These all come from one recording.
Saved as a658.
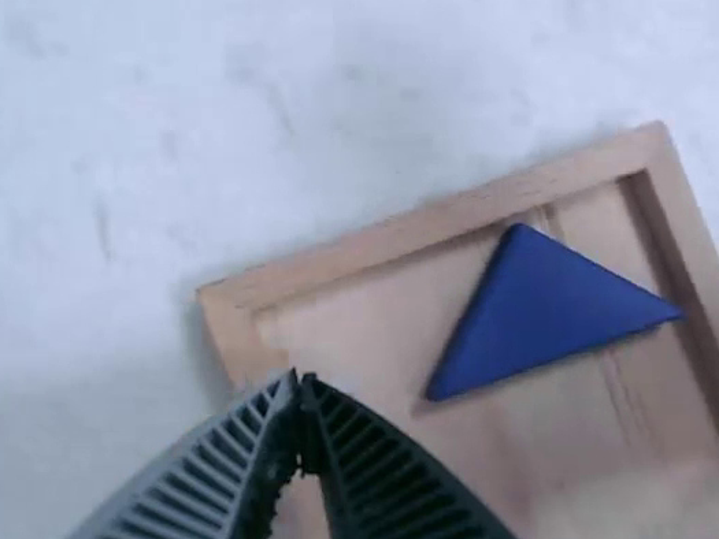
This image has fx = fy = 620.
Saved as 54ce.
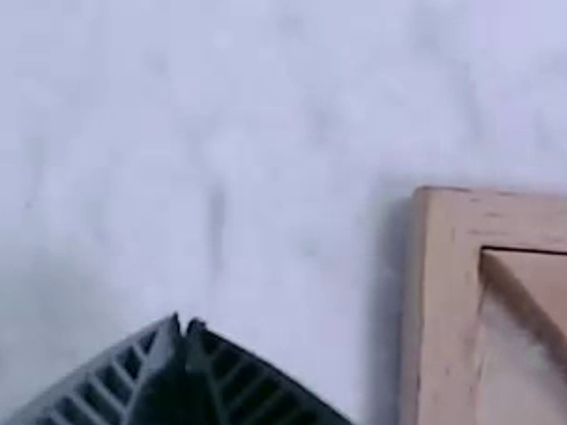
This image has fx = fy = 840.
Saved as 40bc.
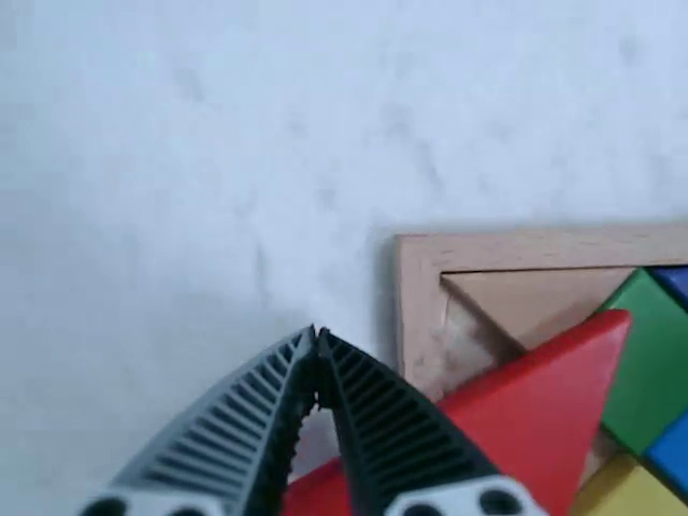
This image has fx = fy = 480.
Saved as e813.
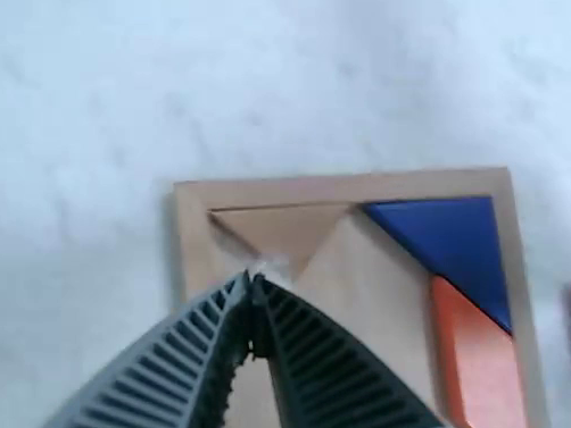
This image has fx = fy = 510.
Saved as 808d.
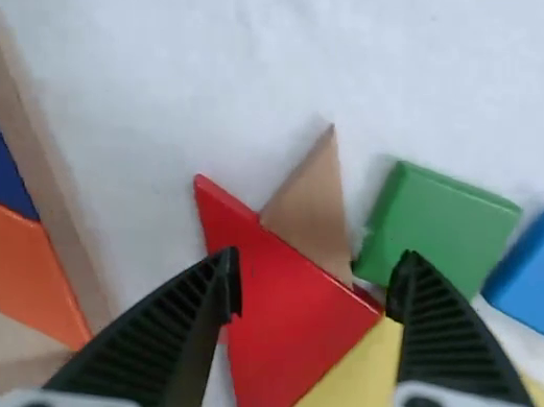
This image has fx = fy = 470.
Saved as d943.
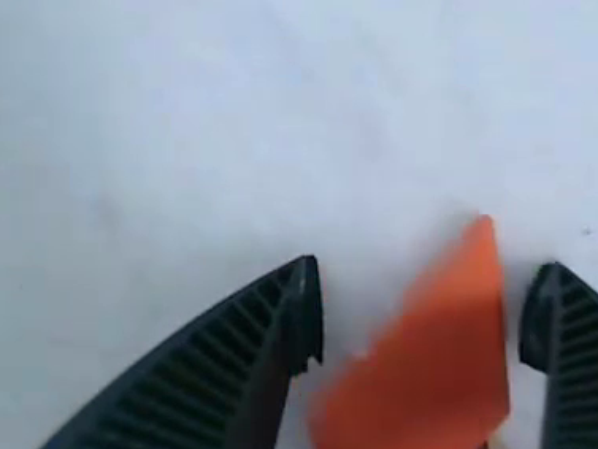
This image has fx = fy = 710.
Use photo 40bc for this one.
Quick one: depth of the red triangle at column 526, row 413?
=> 111 mm.
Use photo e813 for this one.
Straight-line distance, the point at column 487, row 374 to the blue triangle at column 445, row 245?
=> 45 mm.
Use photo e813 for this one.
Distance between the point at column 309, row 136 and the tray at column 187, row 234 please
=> 56 mm.
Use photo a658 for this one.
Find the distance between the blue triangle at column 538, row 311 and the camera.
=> 151 mm.
